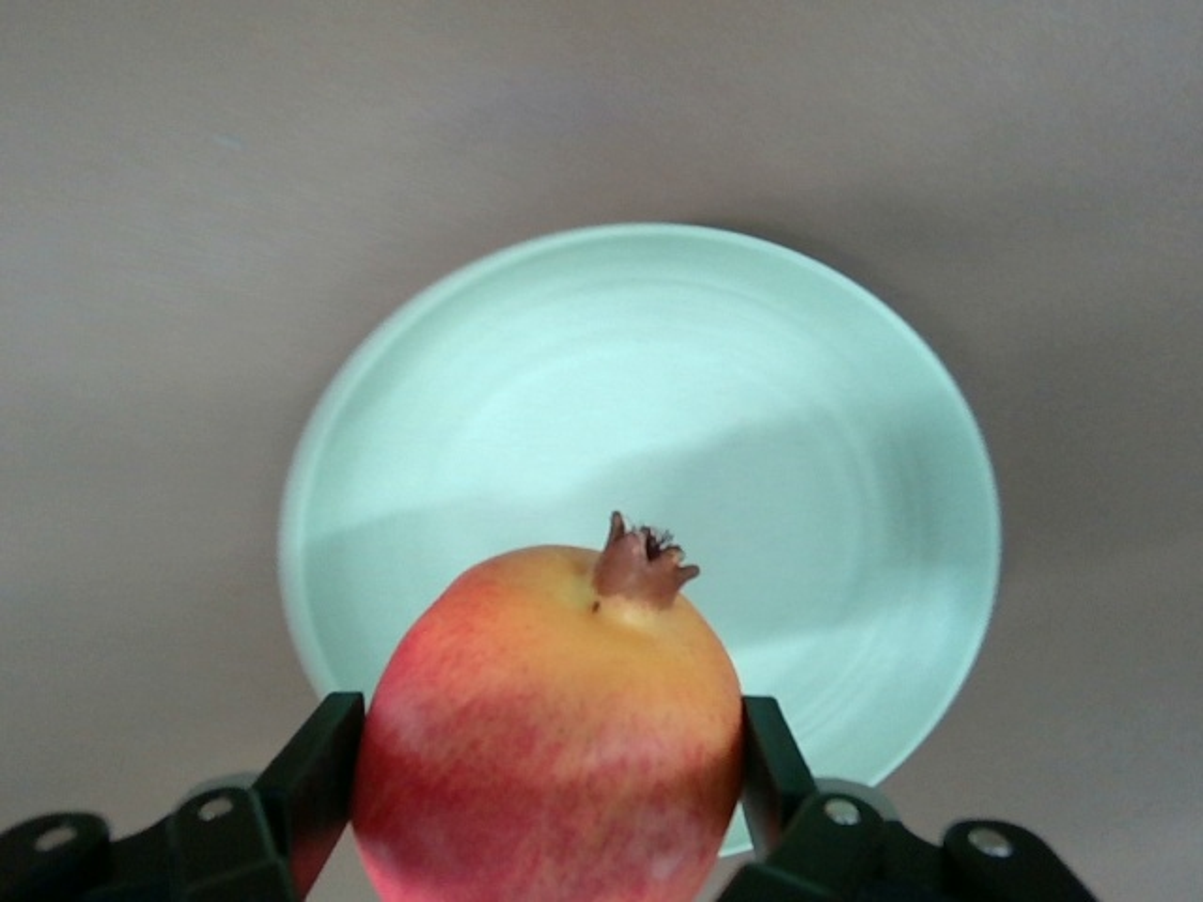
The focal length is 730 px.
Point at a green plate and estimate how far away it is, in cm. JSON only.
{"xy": [696, 380], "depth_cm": 23.7}
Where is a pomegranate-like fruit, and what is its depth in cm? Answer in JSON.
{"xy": [549, 752], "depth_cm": 12.1}
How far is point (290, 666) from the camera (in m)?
0.28
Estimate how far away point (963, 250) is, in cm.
23.2
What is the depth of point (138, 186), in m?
0.23
